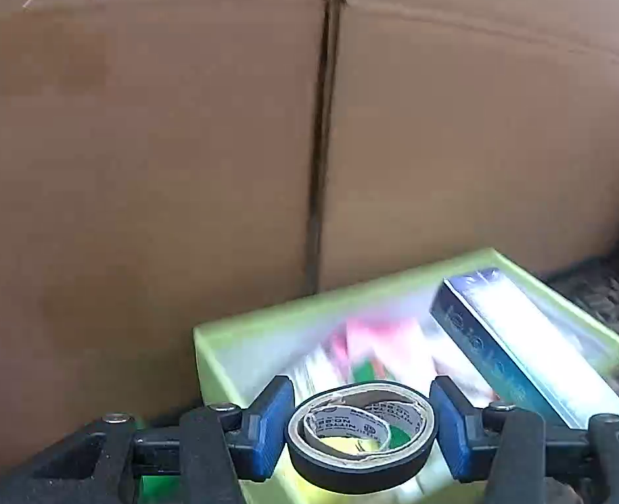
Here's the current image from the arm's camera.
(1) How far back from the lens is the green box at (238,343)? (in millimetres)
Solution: approx. 326 millimetres
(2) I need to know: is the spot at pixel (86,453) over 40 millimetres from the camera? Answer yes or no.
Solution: yes
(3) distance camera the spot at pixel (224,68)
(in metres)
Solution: approx. 0.273 metres
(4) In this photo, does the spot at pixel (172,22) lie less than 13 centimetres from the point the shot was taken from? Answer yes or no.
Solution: no
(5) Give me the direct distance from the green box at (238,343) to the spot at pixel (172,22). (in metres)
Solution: approx. 0.207 metres
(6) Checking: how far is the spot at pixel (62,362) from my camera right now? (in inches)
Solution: approx. 11.5 inches
